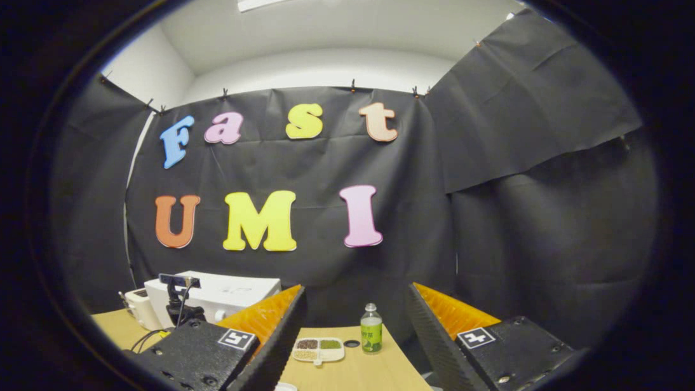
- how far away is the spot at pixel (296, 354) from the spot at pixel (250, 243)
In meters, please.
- 0.544 m or so.
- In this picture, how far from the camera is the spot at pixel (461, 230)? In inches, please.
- Looks like 30.6 in.
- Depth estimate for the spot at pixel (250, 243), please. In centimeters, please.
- About 78.3 cm.
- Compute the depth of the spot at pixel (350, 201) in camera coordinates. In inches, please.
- It's 34.2 in away.
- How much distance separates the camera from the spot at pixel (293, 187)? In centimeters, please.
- Estimated at 87.8 cm.
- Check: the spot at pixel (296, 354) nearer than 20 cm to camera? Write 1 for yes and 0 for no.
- 0
